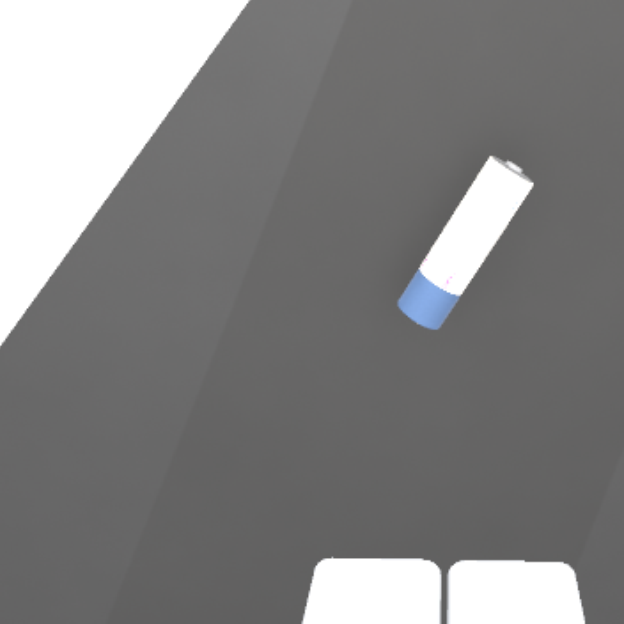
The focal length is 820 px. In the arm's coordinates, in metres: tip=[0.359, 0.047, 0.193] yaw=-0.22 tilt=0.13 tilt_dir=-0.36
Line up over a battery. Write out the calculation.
Battery: at (465, 241)
Where the gripper would land: (379, 215)
Offset right in the image: about 0.023 m
Offset up in the image: about -0.004 m
Image right, in the arm's axes = (cos(yaw), sin(yaw)) = (cos(-0.22), sin(-0.22)) = (0.976, -0.218)
Image up, in the arm's axes = (-sin(yaw), cos(yaw)) = (0.218, 0.976)
Move = offset right * image right + offset up * image up = 0.023 * (0.976, -0.218) + (-0.004) * (0.218, 0.976) = (0.022, -0.009) m
Goal = tip + move = (0.359, 0.047) + (0.022, -0.009) = (0.381, 0.038) m
Length of the move = sqrt(0.022^2 + (-0.009)^2) = 0.024 m
Lined up already (within 0.02 m)? 0.024 >= 0.02, so no
